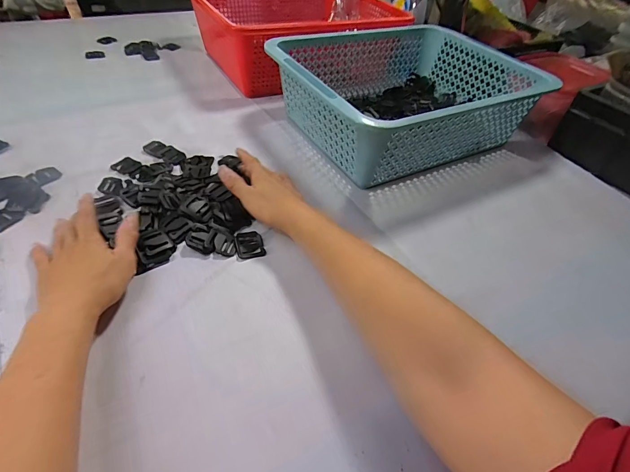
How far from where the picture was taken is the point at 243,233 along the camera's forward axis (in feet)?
1.36

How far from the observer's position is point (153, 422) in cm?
27.4

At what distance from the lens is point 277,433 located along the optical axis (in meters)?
0.28

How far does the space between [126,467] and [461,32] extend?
81.5cm

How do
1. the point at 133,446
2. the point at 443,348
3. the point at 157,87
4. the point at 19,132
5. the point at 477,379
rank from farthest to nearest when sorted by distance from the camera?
1. the point at 157,87
2. the point at 19,132
3. the point at 133,446
4. the point at 443,348
5. the point at 477,379

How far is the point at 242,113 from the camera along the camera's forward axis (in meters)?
0.61

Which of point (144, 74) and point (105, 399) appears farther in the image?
point (144, 74)

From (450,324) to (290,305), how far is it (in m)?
0.17

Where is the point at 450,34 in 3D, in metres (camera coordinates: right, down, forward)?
(0.251, -0.373, 0.663)

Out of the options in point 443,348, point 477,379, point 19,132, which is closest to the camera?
point 477,379

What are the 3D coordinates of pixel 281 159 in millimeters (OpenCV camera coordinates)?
(-50, -113, 533)

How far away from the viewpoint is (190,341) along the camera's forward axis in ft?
1.06

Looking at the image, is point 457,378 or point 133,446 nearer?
point 457,378

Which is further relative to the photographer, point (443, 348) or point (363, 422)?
point (363, 422)

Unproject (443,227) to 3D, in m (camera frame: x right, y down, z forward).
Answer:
(0.165, -0.011, 0.460)

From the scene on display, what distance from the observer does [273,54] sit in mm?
516

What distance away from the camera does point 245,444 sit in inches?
10.57

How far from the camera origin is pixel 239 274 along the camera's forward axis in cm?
37.9

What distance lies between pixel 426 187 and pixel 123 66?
628 millimetres

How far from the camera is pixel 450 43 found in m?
0.67

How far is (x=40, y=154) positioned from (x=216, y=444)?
0.46 meters

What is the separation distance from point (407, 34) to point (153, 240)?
0.59 metres

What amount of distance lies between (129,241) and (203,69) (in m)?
0.51
